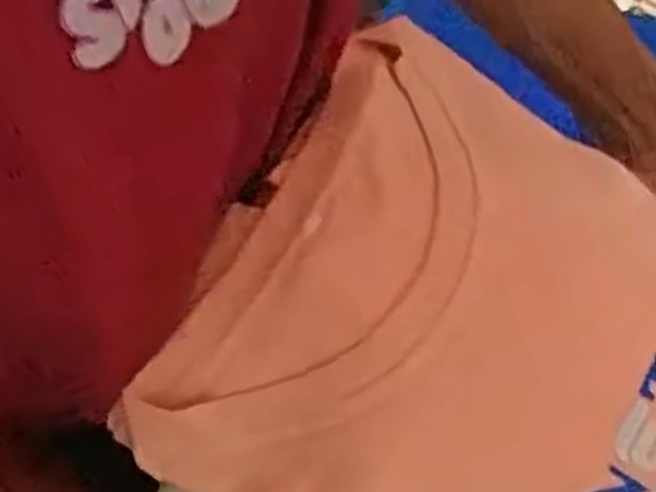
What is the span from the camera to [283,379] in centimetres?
37.6

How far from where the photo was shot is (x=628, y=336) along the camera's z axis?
1.257 feet

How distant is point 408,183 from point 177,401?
0.13 metres

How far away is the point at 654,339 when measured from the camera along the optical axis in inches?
14.95

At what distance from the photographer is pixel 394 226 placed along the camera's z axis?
39.2cm

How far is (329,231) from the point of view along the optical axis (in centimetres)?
39.2

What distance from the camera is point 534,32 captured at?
525mm

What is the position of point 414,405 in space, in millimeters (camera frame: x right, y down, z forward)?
(35, 65, 371)

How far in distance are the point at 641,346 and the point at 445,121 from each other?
0.14 meters

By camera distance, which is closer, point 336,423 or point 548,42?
point 336,423

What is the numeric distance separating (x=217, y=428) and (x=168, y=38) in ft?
0.52

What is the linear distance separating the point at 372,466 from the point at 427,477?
23 mm

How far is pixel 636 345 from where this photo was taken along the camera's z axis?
38.0cm

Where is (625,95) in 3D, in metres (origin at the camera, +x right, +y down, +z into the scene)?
(0.166, -0.083, 0.519)

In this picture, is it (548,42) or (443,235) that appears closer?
(443,235)

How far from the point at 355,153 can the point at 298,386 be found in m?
0.10

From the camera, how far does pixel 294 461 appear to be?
372 millimetres

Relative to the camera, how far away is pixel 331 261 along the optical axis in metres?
0.39

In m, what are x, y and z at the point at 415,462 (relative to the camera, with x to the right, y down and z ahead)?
(0.036, 0.088, 0.369)

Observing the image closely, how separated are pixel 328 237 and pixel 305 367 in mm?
56
